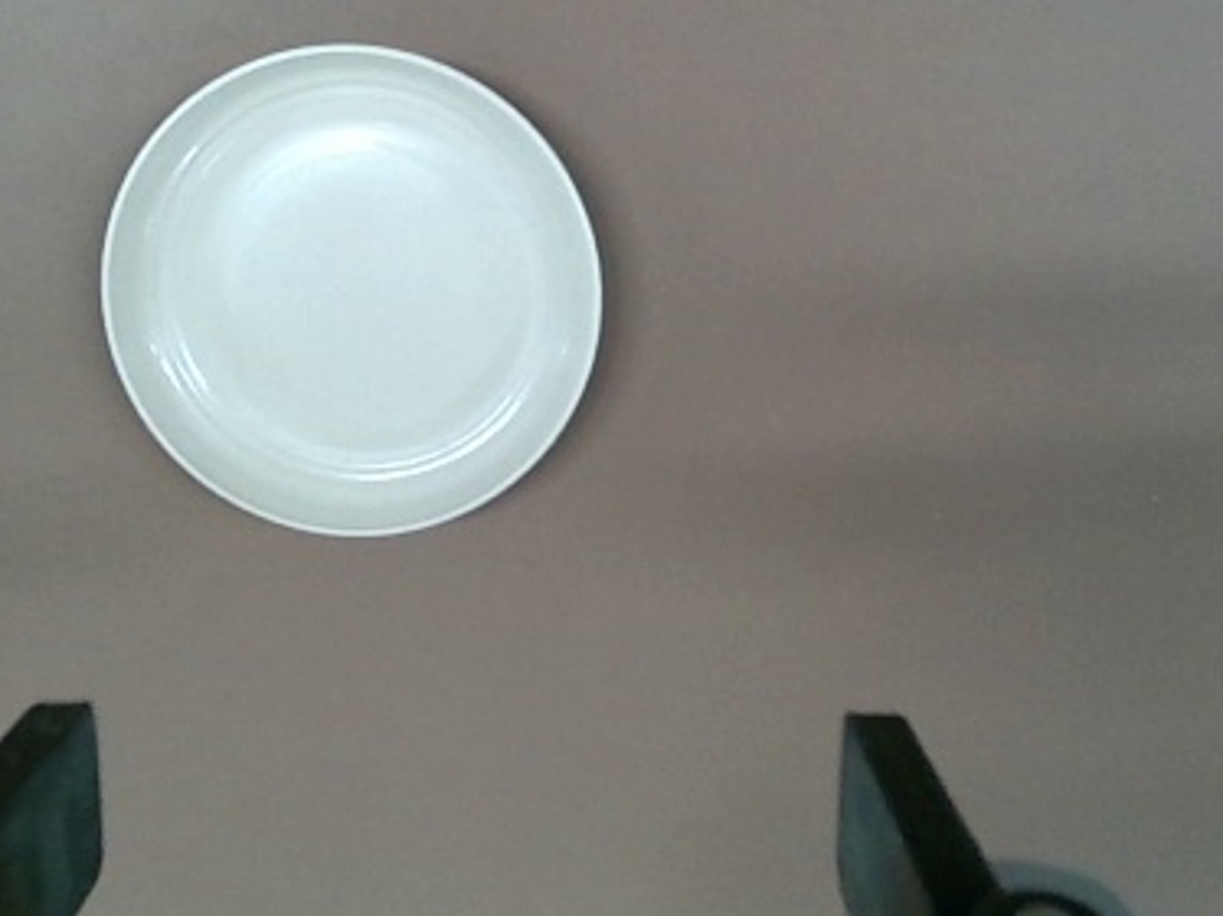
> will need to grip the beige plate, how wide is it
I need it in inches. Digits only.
7.9
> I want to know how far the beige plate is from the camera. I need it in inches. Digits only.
20.6
